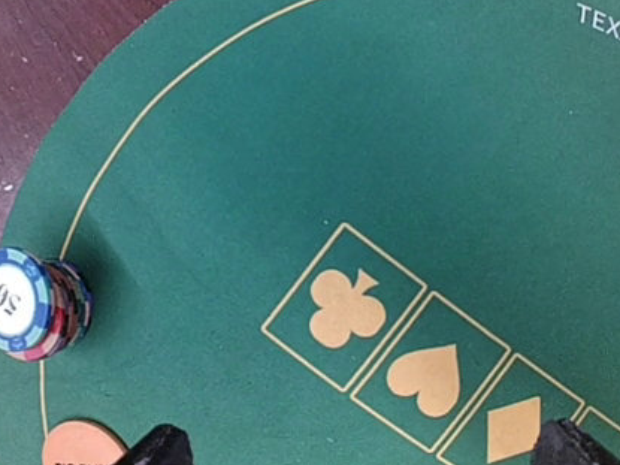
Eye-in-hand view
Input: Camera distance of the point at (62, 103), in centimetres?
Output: 22.0 centimetres.
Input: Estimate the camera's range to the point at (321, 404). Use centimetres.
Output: 20.0 centimetres.
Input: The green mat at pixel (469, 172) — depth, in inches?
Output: 8.0 inches.
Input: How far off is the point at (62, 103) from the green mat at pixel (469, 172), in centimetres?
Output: 19.0 centimetres.
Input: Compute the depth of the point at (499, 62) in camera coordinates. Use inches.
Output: 8.1 inches.
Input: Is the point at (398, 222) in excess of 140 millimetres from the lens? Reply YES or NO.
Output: YES.
